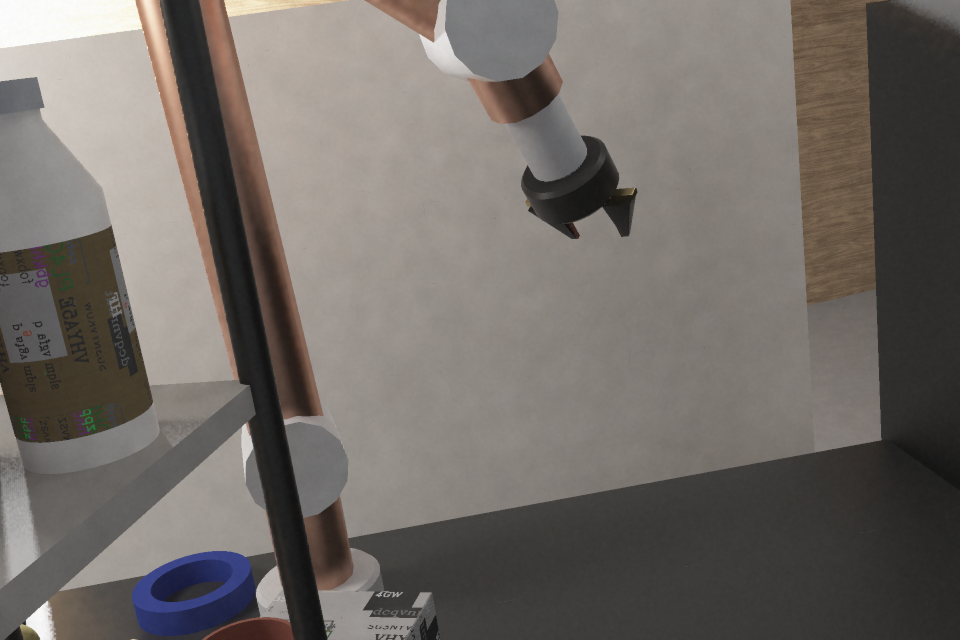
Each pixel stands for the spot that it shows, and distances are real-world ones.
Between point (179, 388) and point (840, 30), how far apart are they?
140.48 inches

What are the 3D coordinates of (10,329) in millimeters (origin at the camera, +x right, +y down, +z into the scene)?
(-199, 4, 433)

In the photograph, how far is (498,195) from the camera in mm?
1216

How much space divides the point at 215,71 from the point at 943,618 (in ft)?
2.267

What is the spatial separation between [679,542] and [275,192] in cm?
59.8

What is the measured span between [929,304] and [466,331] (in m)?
0.527

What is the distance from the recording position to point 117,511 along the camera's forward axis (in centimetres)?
41.8

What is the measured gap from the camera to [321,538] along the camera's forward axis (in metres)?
0.869

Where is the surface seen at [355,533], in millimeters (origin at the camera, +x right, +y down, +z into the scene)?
(-158, 272, 1300)

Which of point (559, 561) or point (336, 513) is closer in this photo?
point (336, 513)

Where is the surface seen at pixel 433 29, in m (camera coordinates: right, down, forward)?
(-0.034, -0.213, 0.749)

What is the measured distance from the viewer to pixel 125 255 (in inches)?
46.37

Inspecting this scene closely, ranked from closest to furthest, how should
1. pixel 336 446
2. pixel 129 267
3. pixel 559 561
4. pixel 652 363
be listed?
1. pixel 336 446
2. pixel 559 561
3. pixel 129 267
4. pixel 652 363

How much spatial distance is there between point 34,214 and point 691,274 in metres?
0.960

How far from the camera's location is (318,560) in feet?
2.860

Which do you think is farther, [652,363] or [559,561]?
[652,363]

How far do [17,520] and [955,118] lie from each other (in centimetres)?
79.7

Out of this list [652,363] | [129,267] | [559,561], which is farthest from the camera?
[652,363]

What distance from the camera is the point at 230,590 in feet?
3.043

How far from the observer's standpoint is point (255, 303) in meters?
0.531

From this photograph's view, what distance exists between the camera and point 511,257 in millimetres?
1236

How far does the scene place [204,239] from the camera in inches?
31.54

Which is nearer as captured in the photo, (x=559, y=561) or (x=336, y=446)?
(x=336, y=446)
